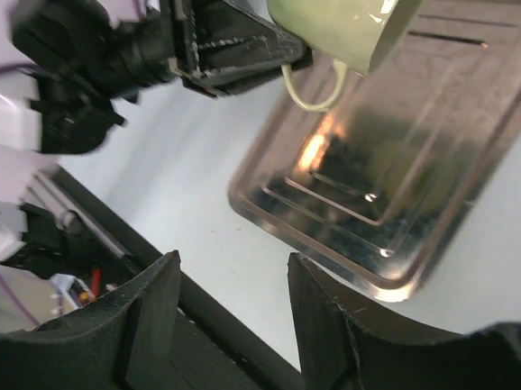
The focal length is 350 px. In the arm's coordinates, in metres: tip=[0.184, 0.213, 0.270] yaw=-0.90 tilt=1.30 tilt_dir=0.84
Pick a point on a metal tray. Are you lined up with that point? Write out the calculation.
Metal tray: pixel (368, 185)
Where the gripper would land if lowered straight down: (369, 311)
Error right in the image ≈ 0.016 m
Error up in the image ≈ 0.133 m
Image right, in the arm's axes = (cos(yaw), sin(yaw)) = (cos(-0.90), sin(-0.90)) = (0.622, -0.783)
Image up, in the arm's axes = (-sin(yaw), cos(yaw)) = (0.783, 0.622)
Move = error right * image right + error up * image up = 0.016 * (0.622, -0.783) + 0.133 * (0.783, 0.622) = (0.114, 0.070) m
Target = tip + move = (0.184, 0.213) + (0.114, 0.070) = (0.298, 0.283) m
Distance to move = sqrt(0.114^2 + 0.070^2) = 0.134 m
Lined up (within 0.02 m)? 0.134 >= 0.02, so no
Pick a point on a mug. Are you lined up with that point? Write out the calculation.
Mug: pixel (357, 31)
Where the gripper would land if lowered straight down: (369, 311)
Error right in the image ≈ 0.057 m, after correcting for the viewing angle (in raw pixels, the point is left of the landing spot)
Error up in the image ≈ 0.144 m
Image right, in the arm's axes = (cos(yaw), sin(yaw)) = (cos(-0.90), sin(-0.90)) = (0.622, -0.783)
Image up, in the arm's axes = (-sin(yaw), cos(yaw)) = (0.783, 0.622)
Move = error right * image right + error up * image up = 0.057 * (0.622, -0.783) + 0.144 * (0.783, 0.622) = (0.148, 0.045) m
Target = tip + move = (0.184, 0.213) + (0.148, 0.045) = (0.332, 0.258) m
Distance to move = sqrt(0.148^2 + 0.045^2) = 0.155 m
Lined up (within 0.02 m)? 0.155 >= 0.02, so no
